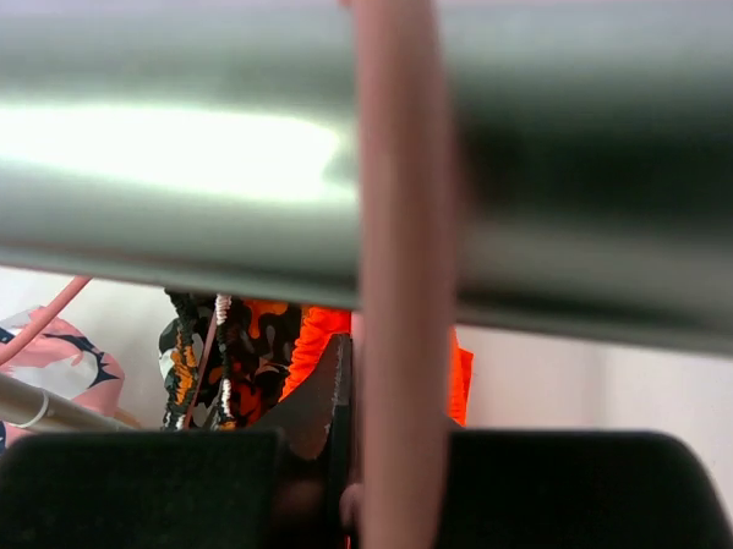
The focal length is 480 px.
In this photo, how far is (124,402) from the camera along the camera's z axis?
1.925 feet

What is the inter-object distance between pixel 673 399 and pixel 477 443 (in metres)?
0.58

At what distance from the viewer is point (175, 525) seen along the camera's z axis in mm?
30

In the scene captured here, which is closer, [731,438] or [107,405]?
[107,405]

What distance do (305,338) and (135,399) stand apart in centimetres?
49.0

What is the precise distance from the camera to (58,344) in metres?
0.45

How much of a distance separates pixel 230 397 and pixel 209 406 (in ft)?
0.04

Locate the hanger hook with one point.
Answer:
(395, 230)

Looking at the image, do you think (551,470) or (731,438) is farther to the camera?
(731,438)

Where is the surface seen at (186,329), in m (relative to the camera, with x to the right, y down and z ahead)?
(-0.091, 0.028, 0.241)

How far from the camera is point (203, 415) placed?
23.3 centimetres

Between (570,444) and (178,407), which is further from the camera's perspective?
(178,407)

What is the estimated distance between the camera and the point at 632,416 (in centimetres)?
50.2

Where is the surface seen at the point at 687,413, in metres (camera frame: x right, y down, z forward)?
(0.336, 0.146, 0.495)

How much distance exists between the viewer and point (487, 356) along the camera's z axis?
558mm

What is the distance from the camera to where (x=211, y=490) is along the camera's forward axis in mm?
34

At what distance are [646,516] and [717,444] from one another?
1.900ft

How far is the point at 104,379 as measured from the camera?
0.45 m
